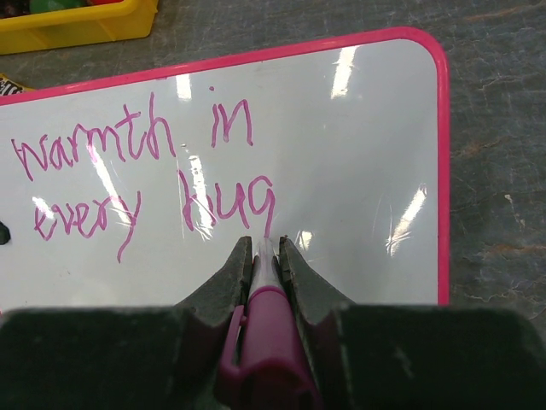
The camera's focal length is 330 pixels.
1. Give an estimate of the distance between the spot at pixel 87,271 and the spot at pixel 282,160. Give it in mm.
about 169 mm
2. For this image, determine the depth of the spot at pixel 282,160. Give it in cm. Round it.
about 20 cm
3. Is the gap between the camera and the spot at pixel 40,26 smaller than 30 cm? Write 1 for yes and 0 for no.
0
